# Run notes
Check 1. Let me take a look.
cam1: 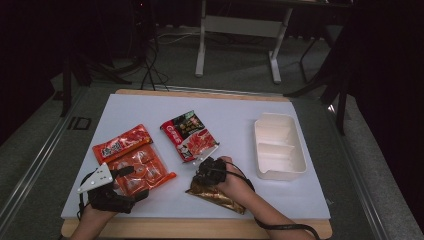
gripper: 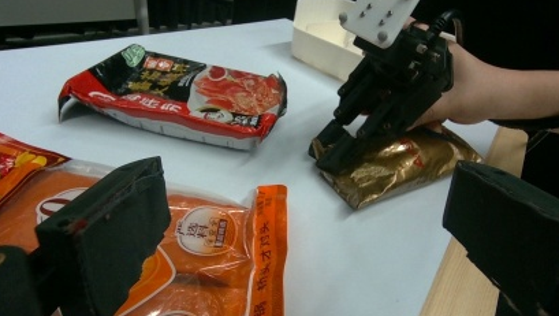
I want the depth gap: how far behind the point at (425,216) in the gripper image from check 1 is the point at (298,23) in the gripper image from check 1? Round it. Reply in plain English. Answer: About 24 cm further away.
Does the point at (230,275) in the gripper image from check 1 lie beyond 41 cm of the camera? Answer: No
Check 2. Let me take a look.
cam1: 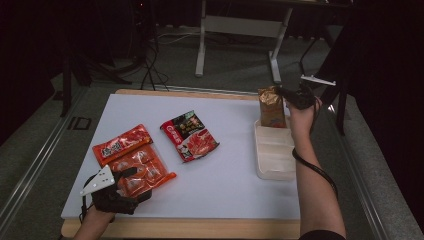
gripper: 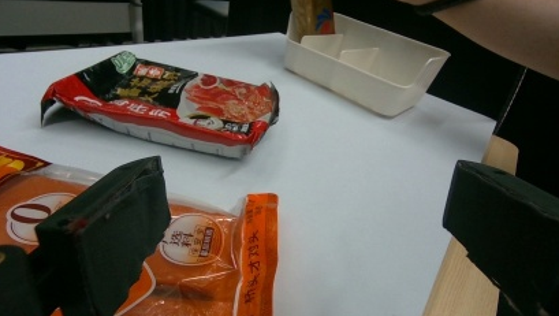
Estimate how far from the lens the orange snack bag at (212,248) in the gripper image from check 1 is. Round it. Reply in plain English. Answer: Approximately 17 cm.
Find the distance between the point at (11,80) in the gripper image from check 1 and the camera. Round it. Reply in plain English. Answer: I'd say 31 cm.
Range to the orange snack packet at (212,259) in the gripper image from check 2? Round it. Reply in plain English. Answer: Its depth is about 16 cm.
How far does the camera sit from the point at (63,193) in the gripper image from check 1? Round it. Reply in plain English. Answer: 18 cm or so.
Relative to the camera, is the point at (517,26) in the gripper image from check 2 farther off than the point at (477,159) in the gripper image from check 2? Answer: No
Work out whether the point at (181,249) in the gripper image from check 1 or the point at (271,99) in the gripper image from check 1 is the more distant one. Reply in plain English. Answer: The point at (271,99) in the gripper image from check 1 sits farther back.
